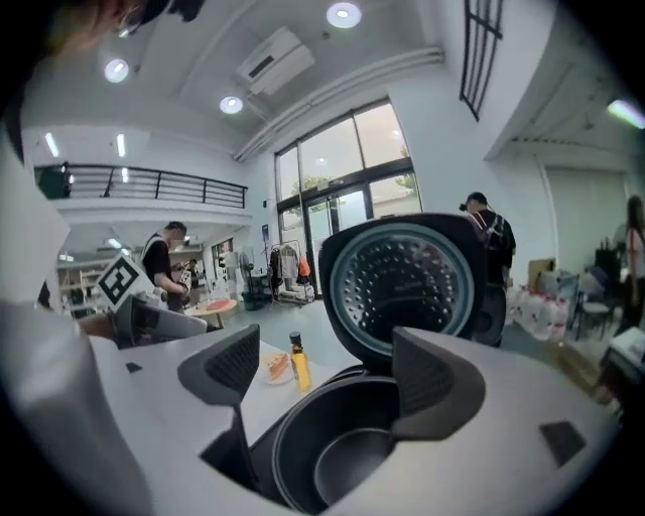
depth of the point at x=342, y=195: 315 centimeters
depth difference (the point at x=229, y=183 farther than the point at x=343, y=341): 379 centimeters
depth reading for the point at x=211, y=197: 365 centimeters
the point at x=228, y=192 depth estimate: 408 centimeters
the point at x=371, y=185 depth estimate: 279 centimeters
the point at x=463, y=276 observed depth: 16 centimeters
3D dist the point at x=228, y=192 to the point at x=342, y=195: 354 centimeters
